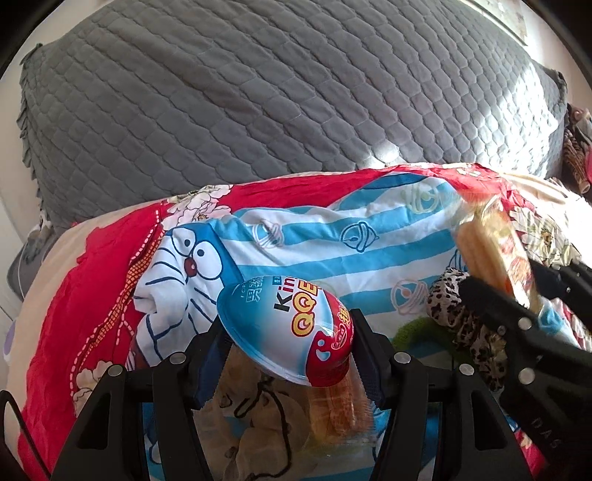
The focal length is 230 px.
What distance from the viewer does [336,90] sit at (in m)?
0.335

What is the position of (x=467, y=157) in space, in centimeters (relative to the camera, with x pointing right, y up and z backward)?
(45.1, 25.3, -43.6)

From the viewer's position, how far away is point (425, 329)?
0.141 metres

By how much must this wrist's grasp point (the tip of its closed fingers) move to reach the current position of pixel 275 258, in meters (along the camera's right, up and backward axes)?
(-0.019, 0.031, -0.087)

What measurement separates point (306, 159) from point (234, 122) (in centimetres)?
15.1

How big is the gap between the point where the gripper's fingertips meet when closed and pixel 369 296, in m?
0.084

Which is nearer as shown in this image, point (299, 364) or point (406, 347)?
point (299, 364)

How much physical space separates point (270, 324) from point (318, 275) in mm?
128

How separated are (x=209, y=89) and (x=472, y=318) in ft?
1.504

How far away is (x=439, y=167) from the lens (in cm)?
35.4

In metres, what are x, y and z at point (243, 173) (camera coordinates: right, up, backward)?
(-0.098, 0.150, -0.403)

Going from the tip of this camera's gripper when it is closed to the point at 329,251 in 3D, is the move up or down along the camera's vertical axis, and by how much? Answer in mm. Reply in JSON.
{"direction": "up", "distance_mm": 38}

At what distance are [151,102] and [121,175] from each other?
159mm

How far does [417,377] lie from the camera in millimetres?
62

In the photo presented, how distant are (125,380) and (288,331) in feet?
0.217

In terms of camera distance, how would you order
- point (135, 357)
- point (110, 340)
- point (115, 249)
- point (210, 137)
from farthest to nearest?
point (210, 137)
point (115, 249)
point (110, 340)
point (135, 357)

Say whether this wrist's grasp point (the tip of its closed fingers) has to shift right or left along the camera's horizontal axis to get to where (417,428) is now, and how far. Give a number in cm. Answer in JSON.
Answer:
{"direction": "right", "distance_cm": 3.3}

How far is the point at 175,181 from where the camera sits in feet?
1.266

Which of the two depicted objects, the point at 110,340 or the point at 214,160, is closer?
the point at 110,340

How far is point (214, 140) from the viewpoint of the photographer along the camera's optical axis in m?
0.358

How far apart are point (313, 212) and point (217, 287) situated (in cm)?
11.4

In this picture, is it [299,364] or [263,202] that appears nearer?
[299,364]

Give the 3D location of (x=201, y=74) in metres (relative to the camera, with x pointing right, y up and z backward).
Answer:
(-0.163, 0.308, -0.279)

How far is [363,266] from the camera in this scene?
0.690 feet

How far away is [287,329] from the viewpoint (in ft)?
0.278

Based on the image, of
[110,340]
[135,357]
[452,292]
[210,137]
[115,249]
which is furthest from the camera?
[210,137]

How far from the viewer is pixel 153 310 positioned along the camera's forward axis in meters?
0.146
